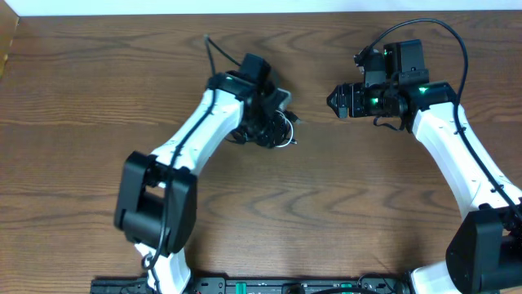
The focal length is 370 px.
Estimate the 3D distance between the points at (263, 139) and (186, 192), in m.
0.333
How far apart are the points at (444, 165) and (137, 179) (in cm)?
41.1
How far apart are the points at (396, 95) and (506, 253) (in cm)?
26.9
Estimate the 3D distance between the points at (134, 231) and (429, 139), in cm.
43.2
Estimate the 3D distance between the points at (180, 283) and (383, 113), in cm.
48.3
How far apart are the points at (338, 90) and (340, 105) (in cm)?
3.1
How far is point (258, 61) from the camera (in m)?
0.686
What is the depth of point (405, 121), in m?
0.591
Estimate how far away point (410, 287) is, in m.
0.690
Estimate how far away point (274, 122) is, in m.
0.766
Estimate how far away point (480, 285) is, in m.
0.440
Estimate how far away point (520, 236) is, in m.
0.465
